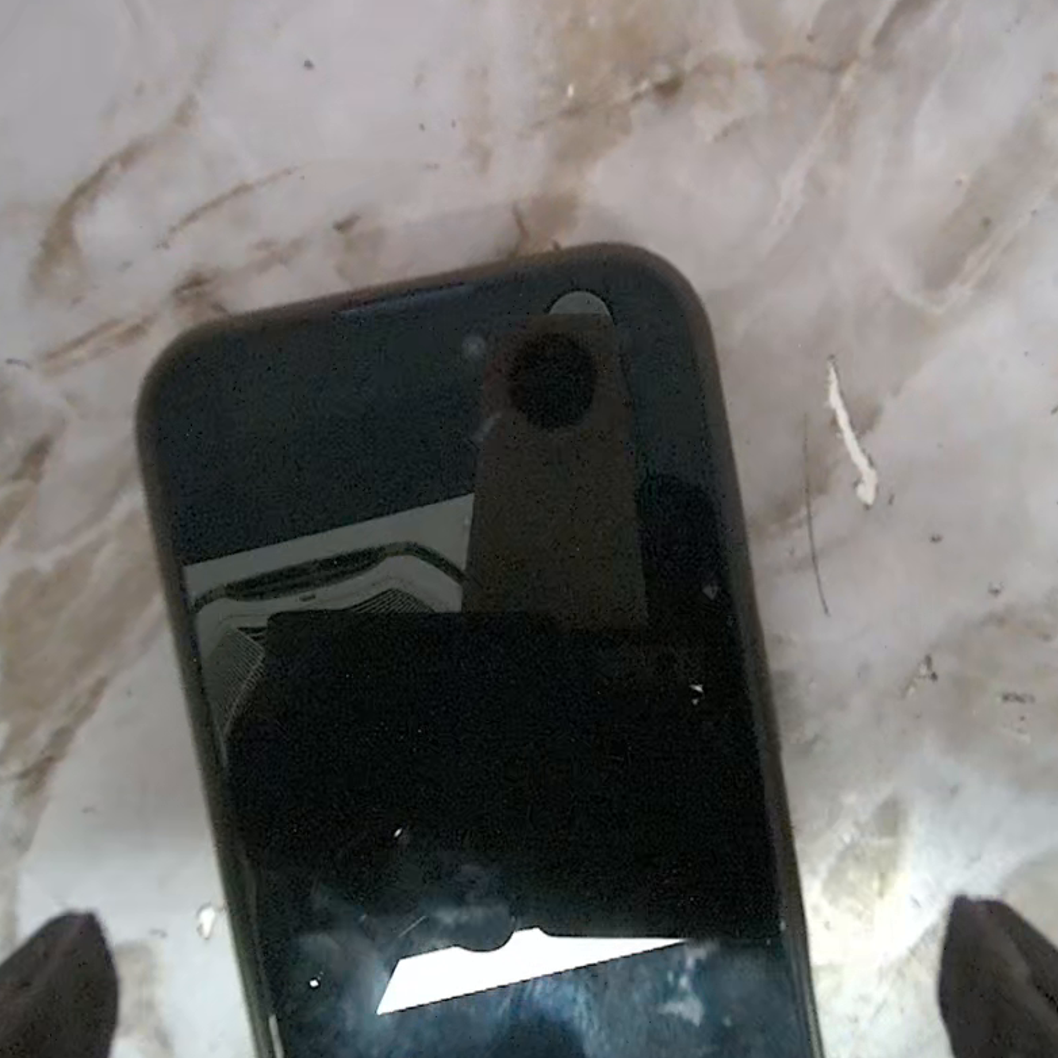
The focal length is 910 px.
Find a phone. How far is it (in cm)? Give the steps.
Position in the image: (434, 466)
Opposite edges: (211, 819), (771, 722)
Apparent size = √((771 - 211)² + (819 - 722)²) = 568 px
Physical size ≈ 7.4 cm
Distance = focal length × physical size / apparent size = 910 × 7.4 / 568 = 11.9 cm
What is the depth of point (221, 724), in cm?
11.9
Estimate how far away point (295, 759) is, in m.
0.12
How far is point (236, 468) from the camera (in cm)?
11.6
